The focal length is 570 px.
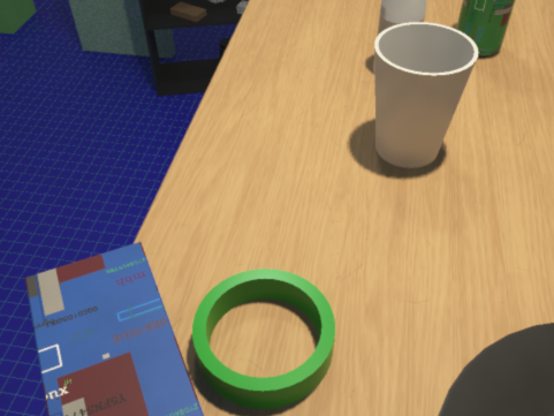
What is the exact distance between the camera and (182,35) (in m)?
2.48

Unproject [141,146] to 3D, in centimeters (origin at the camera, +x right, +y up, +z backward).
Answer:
(-46.1, 20.7, -195.6)

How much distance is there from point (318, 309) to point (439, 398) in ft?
0.31

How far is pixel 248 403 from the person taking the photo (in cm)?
35.6

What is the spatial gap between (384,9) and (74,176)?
58.80 inches

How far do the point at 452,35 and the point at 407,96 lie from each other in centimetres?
7.7

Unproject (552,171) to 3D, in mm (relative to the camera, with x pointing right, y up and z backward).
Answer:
(245, 33, -512)

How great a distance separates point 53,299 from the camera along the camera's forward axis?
30.0cm

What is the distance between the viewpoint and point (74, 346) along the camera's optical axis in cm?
27.9

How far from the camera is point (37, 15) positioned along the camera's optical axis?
2.62 m

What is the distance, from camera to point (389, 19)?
0.57 meters

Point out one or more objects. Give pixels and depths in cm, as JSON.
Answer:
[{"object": "cup", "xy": [418, 96], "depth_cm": 45.2}]

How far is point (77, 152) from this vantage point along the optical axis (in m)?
1.94

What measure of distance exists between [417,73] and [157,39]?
79.78 inches

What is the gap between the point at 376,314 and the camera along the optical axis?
1.338ft
